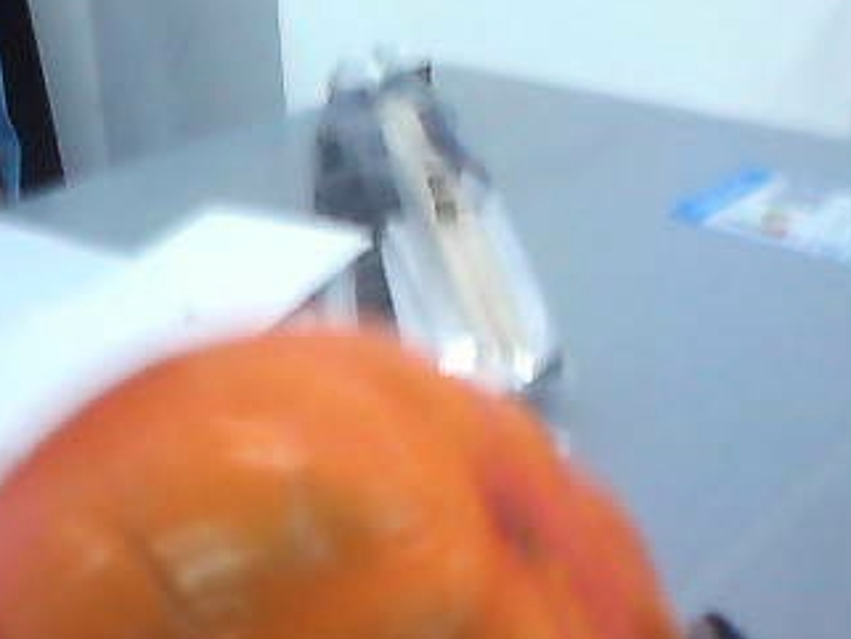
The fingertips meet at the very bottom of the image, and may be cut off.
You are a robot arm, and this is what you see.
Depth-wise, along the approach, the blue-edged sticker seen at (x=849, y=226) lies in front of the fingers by 21 cm.
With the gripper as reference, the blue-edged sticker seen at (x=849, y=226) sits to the right.
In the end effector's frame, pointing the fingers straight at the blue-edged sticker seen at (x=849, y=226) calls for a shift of 14 cm right and 9 cm down.
